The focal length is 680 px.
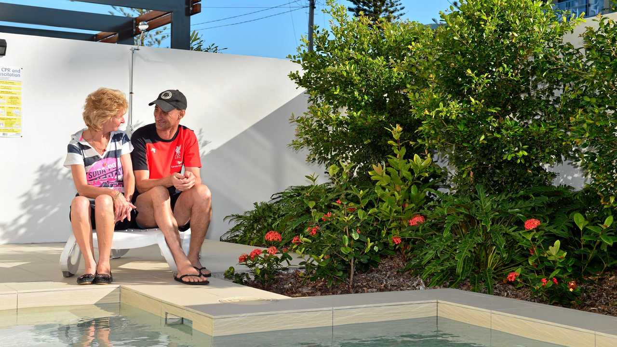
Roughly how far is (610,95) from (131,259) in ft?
12.9

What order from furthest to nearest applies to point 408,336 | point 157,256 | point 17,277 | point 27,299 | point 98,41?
1. point 98,41
2. point 157,256
3. point 17,277
4. point 27,299
5. point 408,336

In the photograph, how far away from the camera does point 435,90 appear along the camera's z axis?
4.75 m

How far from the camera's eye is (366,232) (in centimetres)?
457

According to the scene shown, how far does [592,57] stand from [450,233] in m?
1.41

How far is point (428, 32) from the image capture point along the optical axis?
6047 millimetres

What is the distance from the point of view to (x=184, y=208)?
4.62 metres

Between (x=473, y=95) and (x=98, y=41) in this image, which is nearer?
(x=473, y=95)

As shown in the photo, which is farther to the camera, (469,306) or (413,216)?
(413,216)

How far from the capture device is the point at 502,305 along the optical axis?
11.5 feet

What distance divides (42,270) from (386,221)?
2.55m

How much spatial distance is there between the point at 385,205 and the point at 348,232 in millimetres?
421

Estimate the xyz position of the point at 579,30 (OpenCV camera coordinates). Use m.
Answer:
(2.24, -1.18, 5.62)

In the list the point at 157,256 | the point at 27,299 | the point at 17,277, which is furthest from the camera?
the point at 157,256

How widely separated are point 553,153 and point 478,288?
1015 mm

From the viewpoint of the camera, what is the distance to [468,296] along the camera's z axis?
380cm

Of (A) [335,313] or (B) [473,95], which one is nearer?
(A) [335,313]

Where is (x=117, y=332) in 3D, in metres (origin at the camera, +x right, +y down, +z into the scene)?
(-0.90, 0.75, 3.19)

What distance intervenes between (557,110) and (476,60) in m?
0.62

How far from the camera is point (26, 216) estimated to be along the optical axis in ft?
23.4

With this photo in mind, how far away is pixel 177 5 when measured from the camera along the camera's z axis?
8453 mm

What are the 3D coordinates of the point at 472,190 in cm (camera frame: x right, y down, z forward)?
(116, 12, 483)

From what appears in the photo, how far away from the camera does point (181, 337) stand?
3.10 metres
